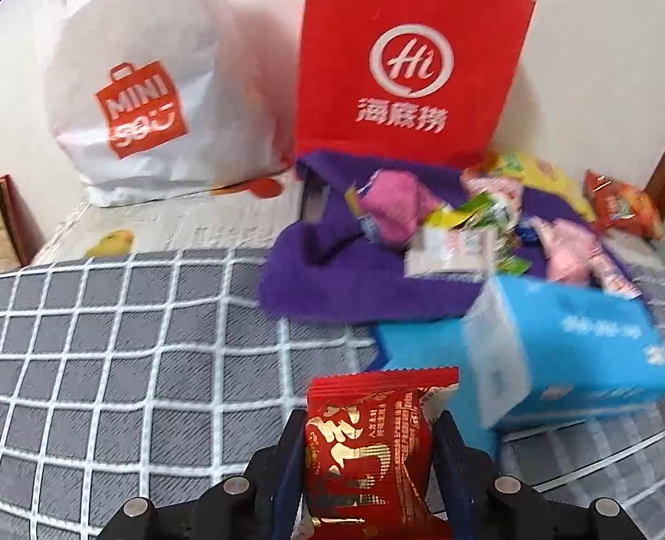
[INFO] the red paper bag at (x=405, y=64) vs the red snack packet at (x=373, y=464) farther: red paper bag
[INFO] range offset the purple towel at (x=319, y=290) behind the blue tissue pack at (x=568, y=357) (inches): 2.4
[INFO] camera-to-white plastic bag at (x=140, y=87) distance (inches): 10.4
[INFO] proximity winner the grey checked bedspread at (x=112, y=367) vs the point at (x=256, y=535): point at (x=256, y=535)
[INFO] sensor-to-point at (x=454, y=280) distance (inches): 8.7
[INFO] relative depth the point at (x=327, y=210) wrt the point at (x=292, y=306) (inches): 4.1
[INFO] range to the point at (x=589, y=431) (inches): 6.9
